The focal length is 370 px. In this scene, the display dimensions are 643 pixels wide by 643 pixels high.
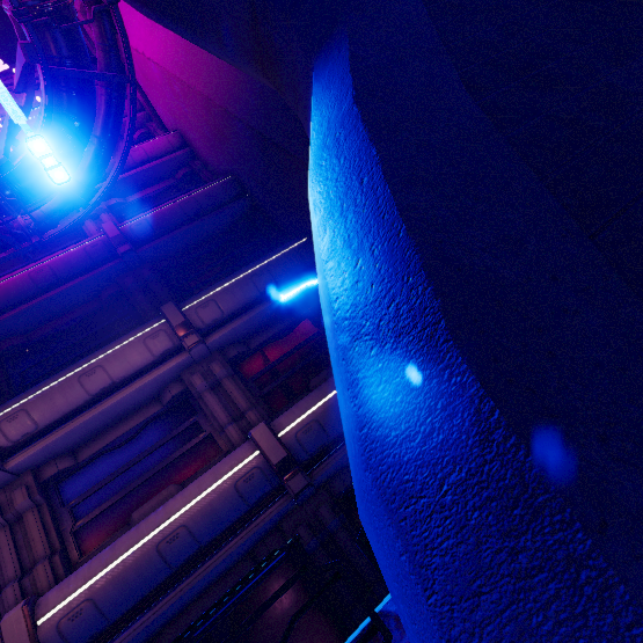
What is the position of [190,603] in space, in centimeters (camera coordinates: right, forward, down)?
(-258, 732, 558)

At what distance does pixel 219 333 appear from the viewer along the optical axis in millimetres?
10293

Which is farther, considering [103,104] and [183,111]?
[183,111]

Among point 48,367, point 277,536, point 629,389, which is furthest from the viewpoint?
point 48,367

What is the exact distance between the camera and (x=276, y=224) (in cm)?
1338

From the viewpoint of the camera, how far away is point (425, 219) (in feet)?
4.01

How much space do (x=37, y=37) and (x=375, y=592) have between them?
15.1 meters

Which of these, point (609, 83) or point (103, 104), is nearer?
point (609, 83)

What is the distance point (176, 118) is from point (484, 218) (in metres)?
17.9

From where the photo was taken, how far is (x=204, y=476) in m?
7.84

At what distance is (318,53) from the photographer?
2.84m

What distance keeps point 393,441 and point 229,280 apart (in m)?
10.5

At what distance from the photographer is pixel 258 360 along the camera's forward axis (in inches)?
425

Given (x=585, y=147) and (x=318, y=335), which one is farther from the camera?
(x=318, y=335)

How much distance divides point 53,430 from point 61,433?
0.79 ft

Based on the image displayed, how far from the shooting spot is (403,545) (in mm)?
945

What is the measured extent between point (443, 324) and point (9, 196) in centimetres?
1513

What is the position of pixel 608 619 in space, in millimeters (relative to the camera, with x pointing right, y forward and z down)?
(514, 635, 532)

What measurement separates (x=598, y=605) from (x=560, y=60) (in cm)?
334

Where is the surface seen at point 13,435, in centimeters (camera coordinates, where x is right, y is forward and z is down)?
(-711, 877, 264)

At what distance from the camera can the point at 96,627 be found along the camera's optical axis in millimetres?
6539

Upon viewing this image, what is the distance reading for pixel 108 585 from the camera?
6.69 metres

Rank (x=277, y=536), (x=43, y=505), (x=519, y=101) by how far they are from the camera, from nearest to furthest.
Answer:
(x=519, y=101) → (x=277, y=536) → (x=43, y=505)
